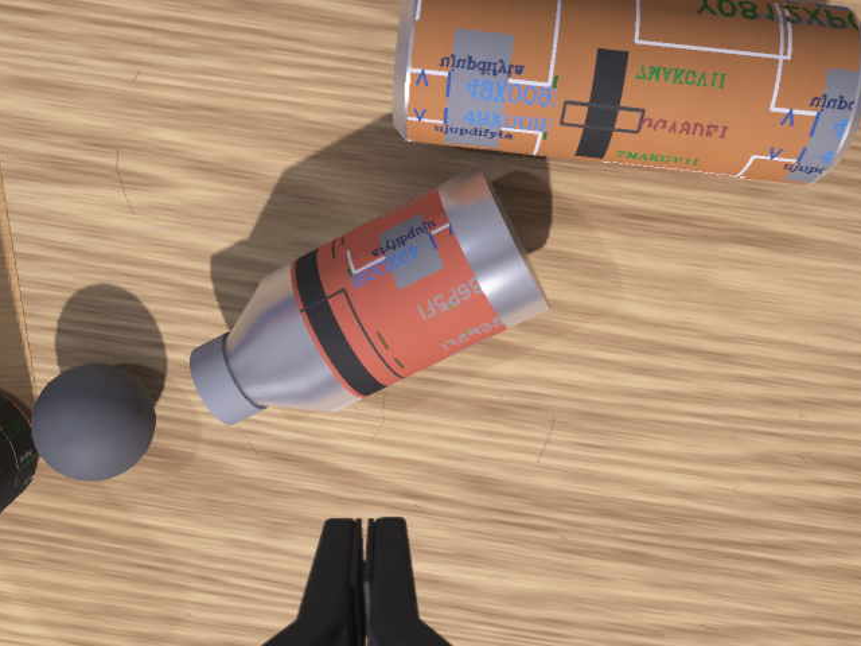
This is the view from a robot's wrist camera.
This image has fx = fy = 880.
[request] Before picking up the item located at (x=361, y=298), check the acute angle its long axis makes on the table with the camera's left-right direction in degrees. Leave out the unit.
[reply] 28
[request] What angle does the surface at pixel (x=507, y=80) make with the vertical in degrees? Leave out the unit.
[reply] 81
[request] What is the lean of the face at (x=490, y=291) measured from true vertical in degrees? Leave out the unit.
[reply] 74
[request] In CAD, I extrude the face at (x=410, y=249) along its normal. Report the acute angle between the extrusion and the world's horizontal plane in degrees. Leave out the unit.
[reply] 55
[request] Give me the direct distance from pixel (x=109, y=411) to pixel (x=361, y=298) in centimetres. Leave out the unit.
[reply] 10.2
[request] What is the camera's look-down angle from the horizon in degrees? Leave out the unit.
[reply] 74
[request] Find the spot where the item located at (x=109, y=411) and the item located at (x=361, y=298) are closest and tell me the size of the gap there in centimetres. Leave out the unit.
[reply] 2.8
